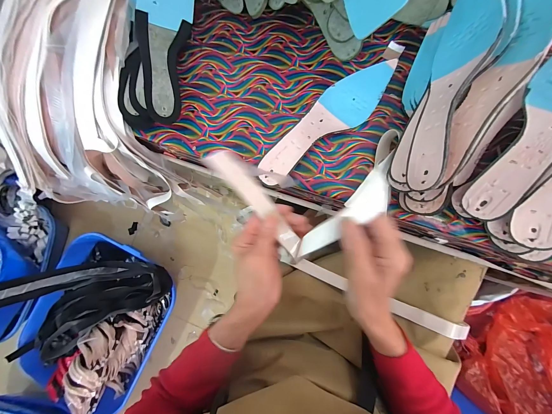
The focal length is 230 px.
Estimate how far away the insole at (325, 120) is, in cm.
35.4
